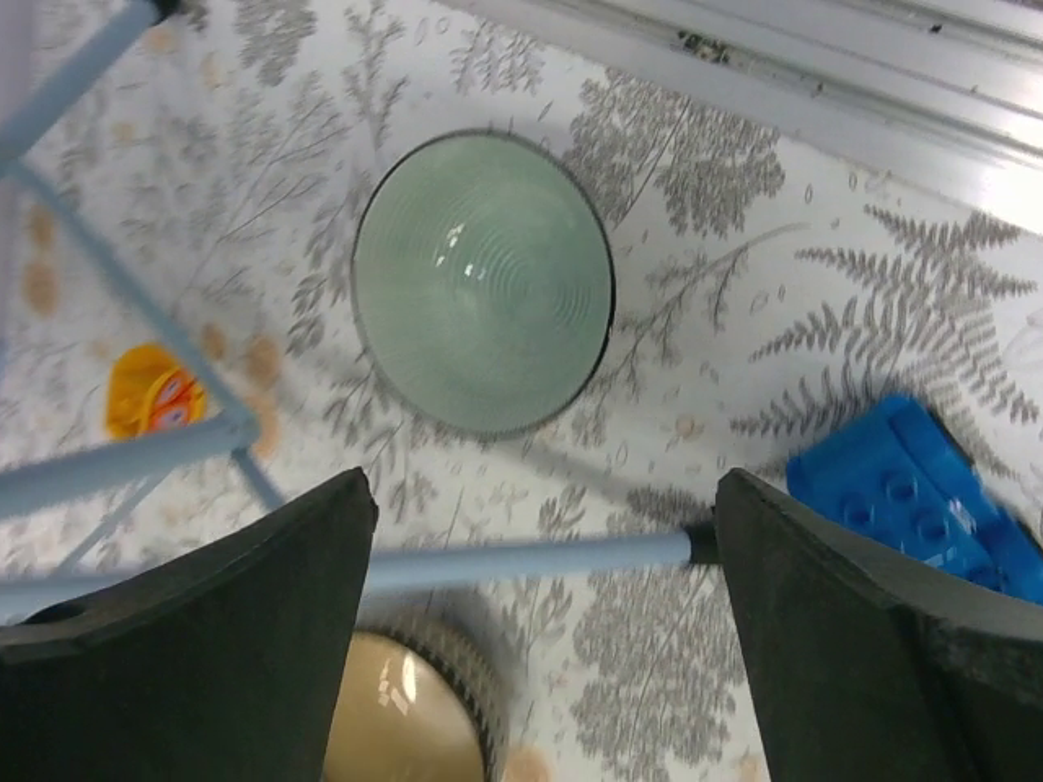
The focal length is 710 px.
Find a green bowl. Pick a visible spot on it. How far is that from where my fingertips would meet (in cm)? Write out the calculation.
Where the fingertips would meet: pixel (542, 486), depth ~ 14.9 cm
Green bowl: pixel (484, 284), depth ~ 30.6 cm
Ahead = object depth - fingertip depth = 30.6 - 14.9 = 15.7 cm
Right of the fingertips ~ -2.6 cm
Down from the fingertips ~ -6.8 cm
Total distance = sqrt(ahead**2 + right**2 + down**2) = sqrt(15.7**2 + (-2.6)**2 + (-6.8)**2) = 17.3 cm
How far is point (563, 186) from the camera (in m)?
0.28
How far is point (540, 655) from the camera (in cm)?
35.0
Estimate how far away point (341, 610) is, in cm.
12.7
